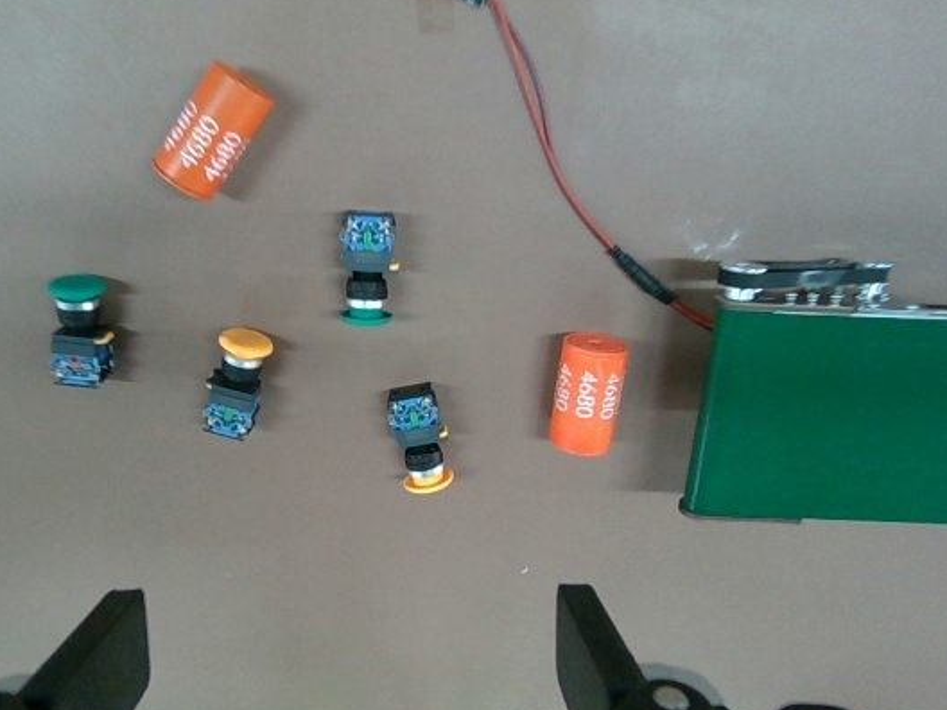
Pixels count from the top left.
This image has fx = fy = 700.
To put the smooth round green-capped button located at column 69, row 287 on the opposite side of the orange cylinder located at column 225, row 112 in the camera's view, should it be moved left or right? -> right
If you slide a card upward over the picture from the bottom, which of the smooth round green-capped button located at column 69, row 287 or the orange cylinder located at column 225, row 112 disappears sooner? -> the smooth round green-capped button
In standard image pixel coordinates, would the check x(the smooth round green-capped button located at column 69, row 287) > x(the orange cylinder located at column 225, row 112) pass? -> no
